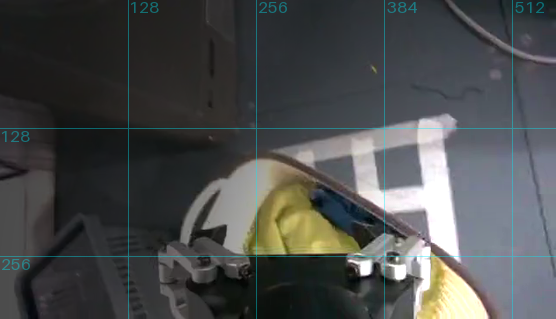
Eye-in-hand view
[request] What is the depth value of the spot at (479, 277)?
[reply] 57 centimeters
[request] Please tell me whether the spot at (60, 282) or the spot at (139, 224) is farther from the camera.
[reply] the spot at (139, 224)
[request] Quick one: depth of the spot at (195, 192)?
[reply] 87 centimeters
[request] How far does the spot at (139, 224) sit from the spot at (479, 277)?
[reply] 95 centimeters
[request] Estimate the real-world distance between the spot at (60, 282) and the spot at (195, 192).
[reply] 38 centimeters
